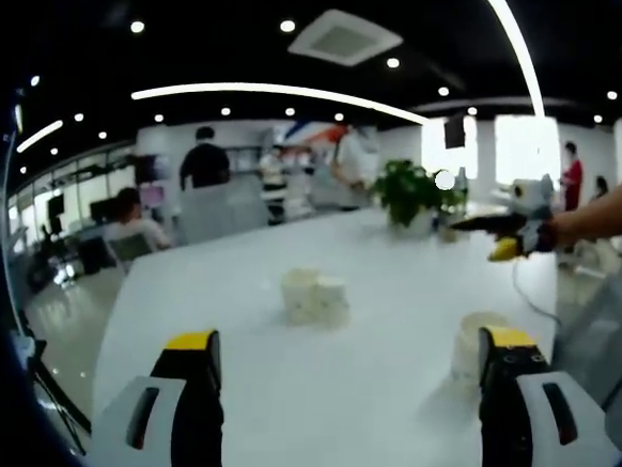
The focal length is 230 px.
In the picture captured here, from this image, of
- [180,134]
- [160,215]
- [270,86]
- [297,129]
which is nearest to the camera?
[160,215]

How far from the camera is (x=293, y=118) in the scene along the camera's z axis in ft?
17.303

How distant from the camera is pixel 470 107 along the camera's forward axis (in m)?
3.600

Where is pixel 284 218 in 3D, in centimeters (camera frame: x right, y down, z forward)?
(-32.8, -18.5, 283.8)

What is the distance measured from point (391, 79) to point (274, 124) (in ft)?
9.697

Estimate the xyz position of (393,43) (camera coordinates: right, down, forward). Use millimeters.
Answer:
(762, -1996, 1634)

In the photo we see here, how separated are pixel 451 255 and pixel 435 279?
7.23 inches

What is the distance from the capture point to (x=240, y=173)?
4783 millimetres

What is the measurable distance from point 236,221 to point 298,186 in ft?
6.144

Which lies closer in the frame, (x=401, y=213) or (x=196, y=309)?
(x=196, y=309)

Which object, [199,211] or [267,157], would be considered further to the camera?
[267,157]

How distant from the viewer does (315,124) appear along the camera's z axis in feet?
18.378

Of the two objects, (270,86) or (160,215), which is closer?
(160,215)

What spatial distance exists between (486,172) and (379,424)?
5.844 meters

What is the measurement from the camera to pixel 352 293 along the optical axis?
1.589ft

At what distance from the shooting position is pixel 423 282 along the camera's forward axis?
487mm

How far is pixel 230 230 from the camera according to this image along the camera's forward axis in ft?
3.622

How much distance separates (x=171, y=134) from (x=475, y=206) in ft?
17.686

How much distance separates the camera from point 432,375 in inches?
9.13

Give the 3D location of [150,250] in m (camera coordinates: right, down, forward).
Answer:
(-1.255, 0.125, 1.434)

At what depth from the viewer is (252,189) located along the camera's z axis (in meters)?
1.172

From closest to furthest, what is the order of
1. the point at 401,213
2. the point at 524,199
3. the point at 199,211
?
the point at 524,199 < the point at 401,213 < the point at 199,211

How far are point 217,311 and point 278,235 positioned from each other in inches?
23.47
